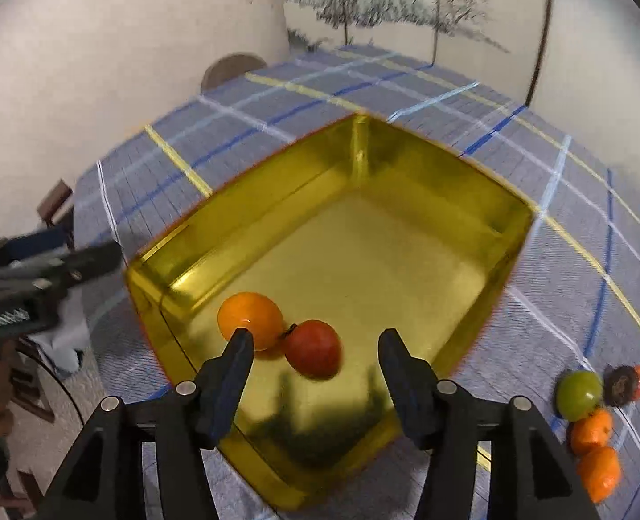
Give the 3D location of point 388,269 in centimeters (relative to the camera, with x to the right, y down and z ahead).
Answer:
(4.8, 0.7, 18.7)

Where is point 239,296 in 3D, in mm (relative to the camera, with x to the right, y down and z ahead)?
(-46, 21, 152)

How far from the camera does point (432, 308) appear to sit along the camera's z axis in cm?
16.9

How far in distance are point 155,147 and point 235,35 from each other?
143.4cm

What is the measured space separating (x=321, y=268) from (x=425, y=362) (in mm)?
115

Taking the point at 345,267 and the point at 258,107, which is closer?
the point at 345,267

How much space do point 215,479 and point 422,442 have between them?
13.2 centimetres

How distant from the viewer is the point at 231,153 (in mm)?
283

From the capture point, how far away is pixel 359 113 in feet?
0.712

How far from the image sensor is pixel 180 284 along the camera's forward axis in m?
0.190

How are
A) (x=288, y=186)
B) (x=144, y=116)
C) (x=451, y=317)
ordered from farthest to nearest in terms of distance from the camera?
(x=144, y=116)
(x=288, y=186)
(x=451, y=317)

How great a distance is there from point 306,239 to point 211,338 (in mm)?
100

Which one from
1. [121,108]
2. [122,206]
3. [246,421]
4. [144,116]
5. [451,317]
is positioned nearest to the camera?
[246,421]

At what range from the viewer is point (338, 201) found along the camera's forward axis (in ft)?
0.737

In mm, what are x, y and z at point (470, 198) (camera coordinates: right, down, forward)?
(123, -51, 195)

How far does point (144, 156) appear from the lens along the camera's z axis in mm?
314

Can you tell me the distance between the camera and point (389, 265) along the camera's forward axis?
0.619ft

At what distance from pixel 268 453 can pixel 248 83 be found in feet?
1.743

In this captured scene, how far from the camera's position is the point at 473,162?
0.249 meters

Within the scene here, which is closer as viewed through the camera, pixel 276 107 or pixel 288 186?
pixel 288 186

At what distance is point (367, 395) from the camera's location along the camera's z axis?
14.4cm

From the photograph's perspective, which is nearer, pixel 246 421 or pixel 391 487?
pixel 391 487

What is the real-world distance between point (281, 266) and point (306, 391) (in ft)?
0.292
